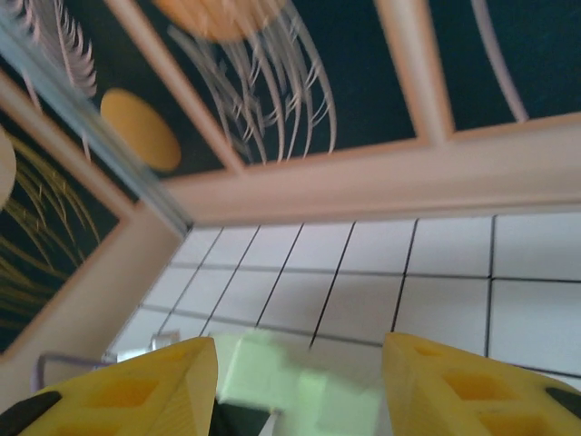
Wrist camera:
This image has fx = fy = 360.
Operator: I need to know if pixel (369, 310) is closer than 20 cm to the camera. Write 1 for yes and 0 for no.
Robot: 0
Operator: camera to pixel (48, 409) distance pls
Robot: 6.0 cm.
Operator: Checking: how far is pixel (360, 44) from my camera right now?
Robot: 40.5 cm.
Operator: Find the depth of pixel (458, 77).
Robot: 39.0 cm.
Operator: Do you think pixel (226, 213) or pixel (305, 183) is closer to the camera?
Robot: Pixel (305, 183).
